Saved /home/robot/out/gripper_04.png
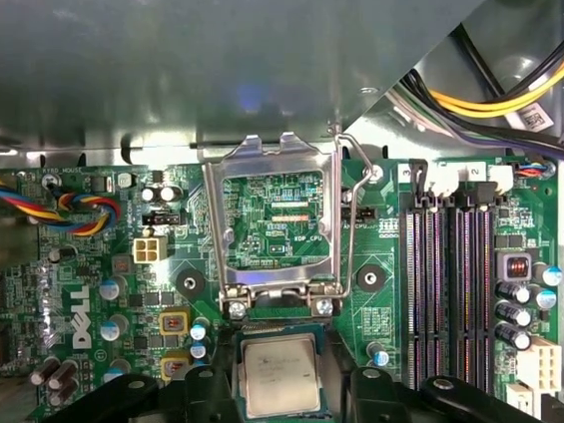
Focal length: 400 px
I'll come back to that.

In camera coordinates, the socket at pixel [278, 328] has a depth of one hundred sixty-one millimetres.
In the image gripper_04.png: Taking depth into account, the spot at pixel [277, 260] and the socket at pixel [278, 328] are twenty-eight millimetres apart.
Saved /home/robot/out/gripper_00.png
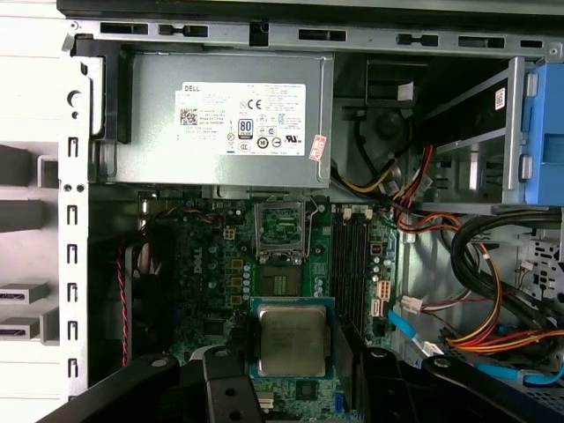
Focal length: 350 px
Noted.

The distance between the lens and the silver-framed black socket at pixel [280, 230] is three hundred fifty-five millimetres.
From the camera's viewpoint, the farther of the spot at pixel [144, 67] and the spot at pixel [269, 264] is the spot at pixel [269, 264].
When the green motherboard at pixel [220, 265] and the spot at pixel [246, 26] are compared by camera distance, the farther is the green motherboard at pixel [220, 265].
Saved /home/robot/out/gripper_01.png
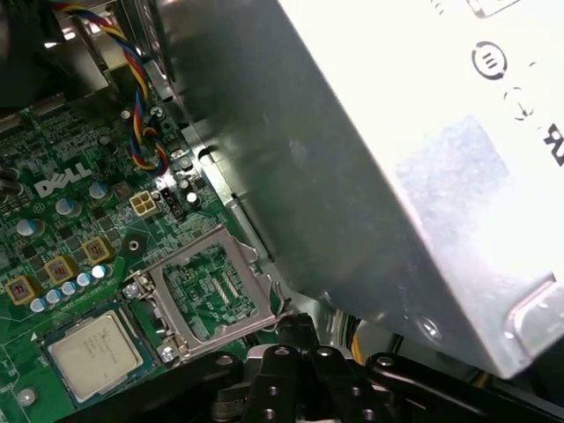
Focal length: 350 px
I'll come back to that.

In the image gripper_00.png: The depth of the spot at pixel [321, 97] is two hundred nine millimetres.
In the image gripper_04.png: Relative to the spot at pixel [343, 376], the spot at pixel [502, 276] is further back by forty-six millimetres.
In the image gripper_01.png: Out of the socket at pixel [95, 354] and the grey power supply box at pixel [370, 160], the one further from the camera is the socket.
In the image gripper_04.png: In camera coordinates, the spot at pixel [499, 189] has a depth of one hundred fifty millimetres.
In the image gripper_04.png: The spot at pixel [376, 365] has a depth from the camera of one hundred sixty-five millimetres.
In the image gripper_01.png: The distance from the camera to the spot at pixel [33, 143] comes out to one hundred seventy-four millimetres.
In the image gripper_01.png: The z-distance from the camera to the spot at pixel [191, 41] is one hundred seven millimetres.
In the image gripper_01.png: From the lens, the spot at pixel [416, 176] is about fifty-one millimetres away.
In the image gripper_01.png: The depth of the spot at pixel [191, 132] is one hundred ninety-nine millimetres.
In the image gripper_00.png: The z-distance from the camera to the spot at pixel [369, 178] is three hundred sixty-five millimetres.
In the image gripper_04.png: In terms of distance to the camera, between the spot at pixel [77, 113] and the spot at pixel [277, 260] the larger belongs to the spot at pixel [277, 260].
